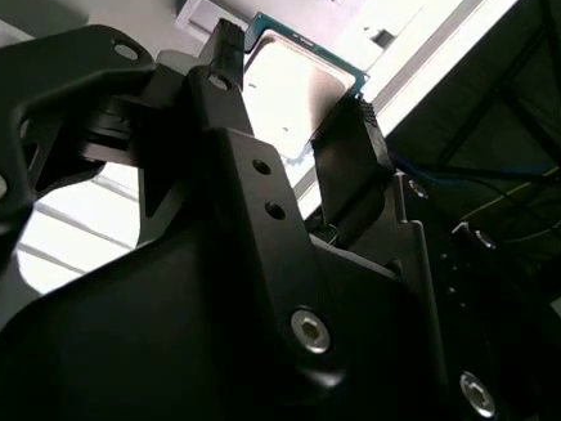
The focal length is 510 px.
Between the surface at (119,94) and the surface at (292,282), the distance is 2.2 inches.
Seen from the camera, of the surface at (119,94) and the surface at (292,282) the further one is the surface at (119,94).
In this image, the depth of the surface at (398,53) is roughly 10.3 inches.
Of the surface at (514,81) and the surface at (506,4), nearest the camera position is the surface at (506,4).
